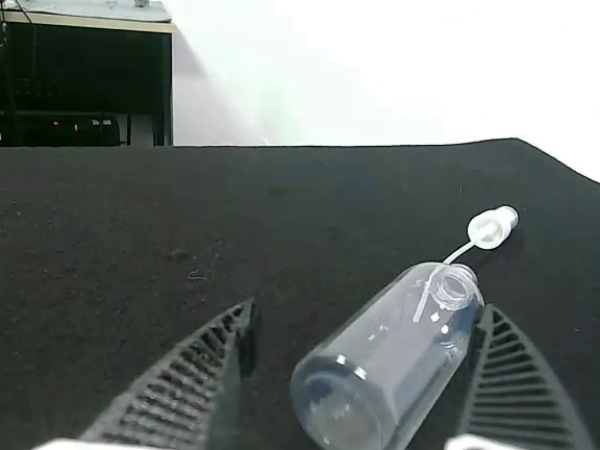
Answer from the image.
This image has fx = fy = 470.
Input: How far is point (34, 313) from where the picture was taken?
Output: ~8 in
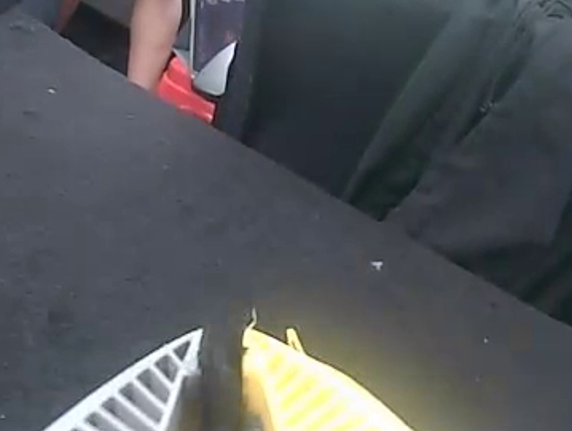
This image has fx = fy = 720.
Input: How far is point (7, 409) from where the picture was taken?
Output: ~11 in
